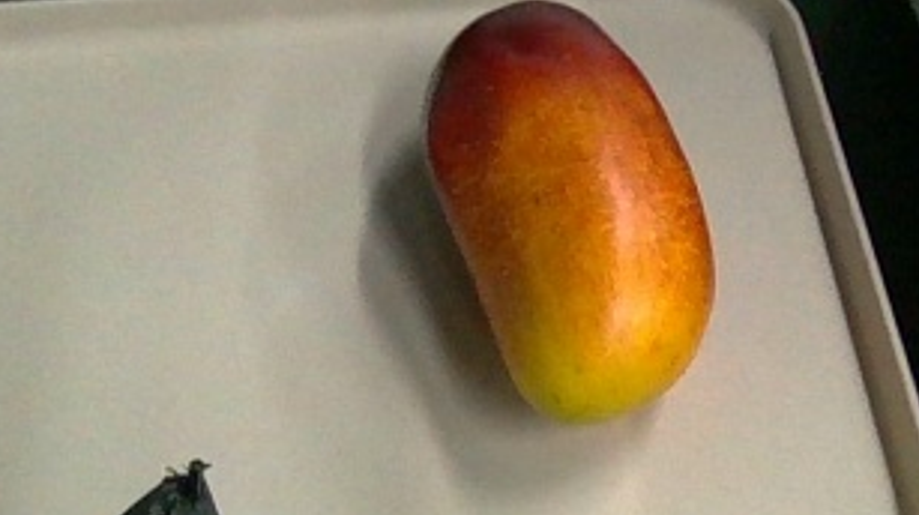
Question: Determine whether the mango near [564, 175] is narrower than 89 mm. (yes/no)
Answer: yes

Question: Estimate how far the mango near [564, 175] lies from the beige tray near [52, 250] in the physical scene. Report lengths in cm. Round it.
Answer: 15 cm

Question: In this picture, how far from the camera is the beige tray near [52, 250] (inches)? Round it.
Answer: 13 in

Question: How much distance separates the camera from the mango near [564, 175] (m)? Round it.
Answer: 0.27 m

